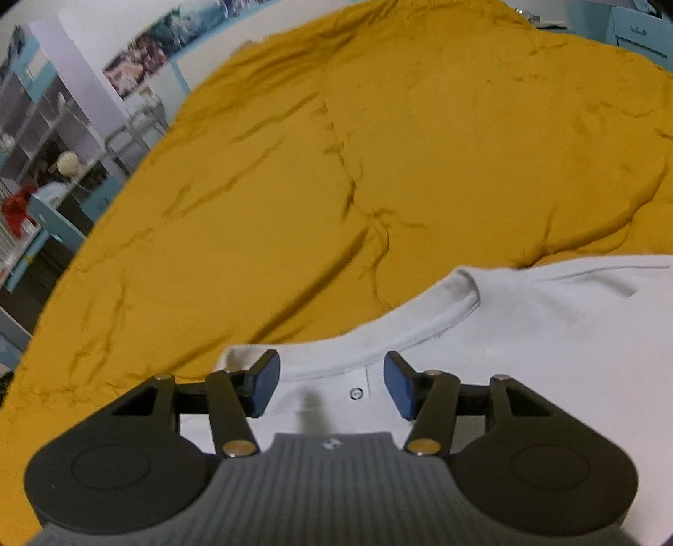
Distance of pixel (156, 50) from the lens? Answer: 141.2 centimetres.
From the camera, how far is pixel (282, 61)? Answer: 116.9 centimetres.
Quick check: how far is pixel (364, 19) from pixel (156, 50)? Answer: 143.0 centimetres.
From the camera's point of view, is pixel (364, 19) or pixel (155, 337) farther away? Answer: Pixel (364, 19).
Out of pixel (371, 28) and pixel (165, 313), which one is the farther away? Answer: Pixel (371, 28).
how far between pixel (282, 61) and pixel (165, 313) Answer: 136.5 centimetres.
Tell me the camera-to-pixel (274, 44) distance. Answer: 116.6 centimetres.
